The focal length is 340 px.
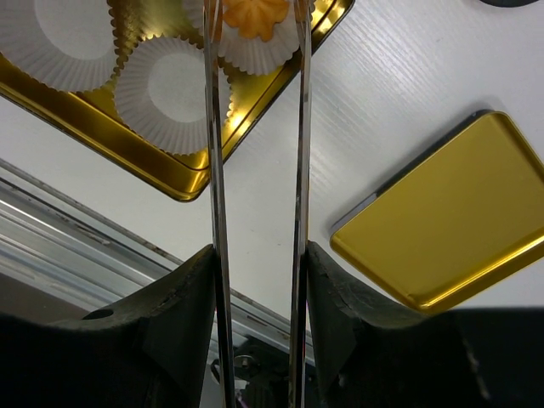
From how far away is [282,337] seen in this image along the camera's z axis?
1.358 ft

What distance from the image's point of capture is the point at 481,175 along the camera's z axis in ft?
0.939

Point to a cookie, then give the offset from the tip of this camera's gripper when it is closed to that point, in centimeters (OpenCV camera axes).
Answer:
(255, 17), offset (-0.5, -12.8, 4.3)

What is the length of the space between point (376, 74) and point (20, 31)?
0.229 metres

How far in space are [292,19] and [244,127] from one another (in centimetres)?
8.1

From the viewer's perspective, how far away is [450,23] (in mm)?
224

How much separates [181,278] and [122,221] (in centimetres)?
23.8

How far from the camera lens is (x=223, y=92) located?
0.221m

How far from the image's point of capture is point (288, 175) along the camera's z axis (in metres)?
0.286

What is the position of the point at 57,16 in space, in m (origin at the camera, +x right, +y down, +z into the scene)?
(-0.129, -0.114, 0.199)

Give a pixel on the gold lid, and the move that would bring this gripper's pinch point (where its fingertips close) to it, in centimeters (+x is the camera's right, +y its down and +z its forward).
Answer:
(459, 229), offset (18.3, 0.3, 17.0)

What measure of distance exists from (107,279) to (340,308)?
0.337 metres

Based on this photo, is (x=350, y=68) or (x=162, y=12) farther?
(x=350, y=68)

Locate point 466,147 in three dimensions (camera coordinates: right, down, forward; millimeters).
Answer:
(156, -48, 270)

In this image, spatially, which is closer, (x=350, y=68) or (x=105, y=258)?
(x=350, y=68)

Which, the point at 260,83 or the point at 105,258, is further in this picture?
the point at 105,258

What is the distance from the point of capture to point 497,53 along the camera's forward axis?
0.234 meters

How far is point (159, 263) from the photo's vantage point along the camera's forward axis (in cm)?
34.3

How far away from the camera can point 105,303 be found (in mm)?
371
